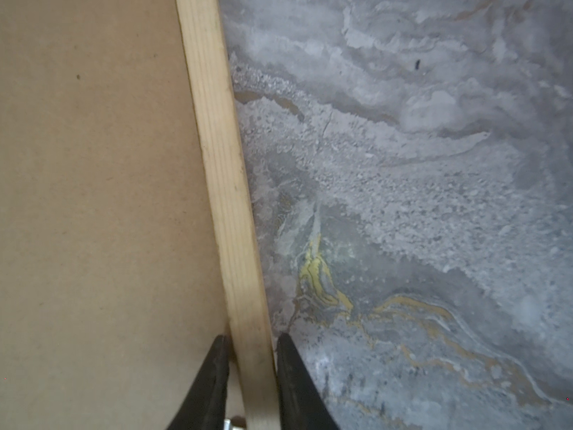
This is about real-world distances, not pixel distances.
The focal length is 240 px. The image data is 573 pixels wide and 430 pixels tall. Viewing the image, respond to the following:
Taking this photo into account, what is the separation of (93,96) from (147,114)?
2.3 cm

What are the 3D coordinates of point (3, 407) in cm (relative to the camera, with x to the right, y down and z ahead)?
(-12.6, 8.1, 9.1)

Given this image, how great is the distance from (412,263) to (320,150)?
6.3cm

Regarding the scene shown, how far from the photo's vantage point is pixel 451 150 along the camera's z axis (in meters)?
0.116

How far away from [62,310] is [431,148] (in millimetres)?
173

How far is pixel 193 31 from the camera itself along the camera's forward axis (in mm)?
84

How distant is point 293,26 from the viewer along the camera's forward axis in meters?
0.106

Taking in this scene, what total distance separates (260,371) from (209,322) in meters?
0.028

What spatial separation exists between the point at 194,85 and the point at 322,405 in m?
0.103

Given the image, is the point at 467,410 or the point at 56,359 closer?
the point at 56,359

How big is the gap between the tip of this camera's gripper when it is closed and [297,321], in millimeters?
27

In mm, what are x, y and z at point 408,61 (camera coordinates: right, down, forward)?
(51, -62, 112)

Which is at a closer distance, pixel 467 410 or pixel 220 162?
pixel 220 162

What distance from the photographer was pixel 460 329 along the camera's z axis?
121mm

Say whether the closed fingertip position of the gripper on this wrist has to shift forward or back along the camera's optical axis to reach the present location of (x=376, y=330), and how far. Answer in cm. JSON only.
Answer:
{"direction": "forward", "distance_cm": 2.3}

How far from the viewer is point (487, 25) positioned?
11.5cm

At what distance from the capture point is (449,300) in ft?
0.392

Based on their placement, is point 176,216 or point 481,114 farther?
point 481,114

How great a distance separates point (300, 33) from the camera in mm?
106

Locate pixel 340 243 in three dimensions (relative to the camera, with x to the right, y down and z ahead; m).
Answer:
(0.023, 0.012, 0.113)

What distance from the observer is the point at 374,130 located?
4.40 inches

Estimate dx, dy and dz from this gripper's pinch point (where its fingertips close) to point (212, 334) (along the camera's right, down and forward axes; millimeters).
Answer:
(-17, 0, 8)

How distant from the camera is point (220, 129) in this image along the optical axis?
8.6 cm

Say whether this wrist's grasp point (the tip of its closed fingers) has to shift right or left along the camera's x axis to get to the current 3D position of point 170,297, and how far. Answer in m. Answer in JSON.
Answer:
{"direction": "left", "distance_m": 0.035}

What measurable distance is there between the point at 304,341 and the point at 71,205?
0.116 m
